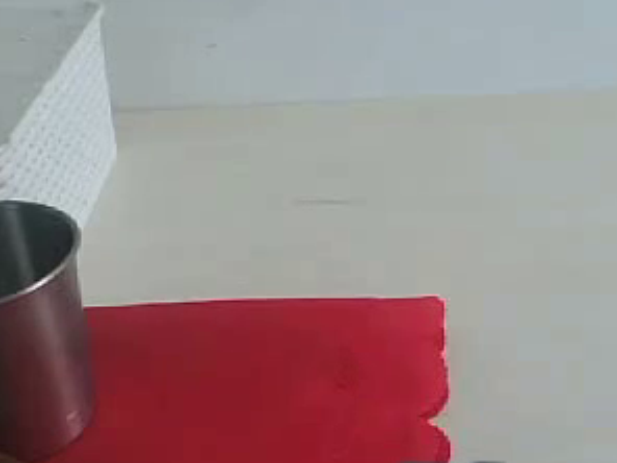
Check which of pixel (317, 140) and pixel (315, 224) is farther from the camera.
That's pixel (317, 140).

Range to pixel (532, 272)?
I'd estimate 0.50 meters.

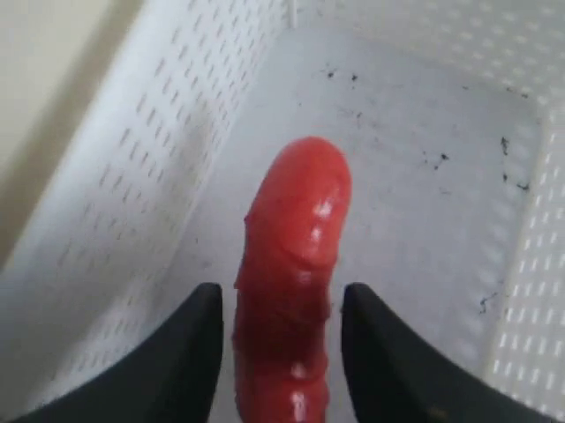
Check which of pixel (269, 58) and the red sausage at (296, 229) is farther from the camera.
That's pixel (269, 58).

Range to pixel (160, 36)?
I'd estimate 0.11 meters.

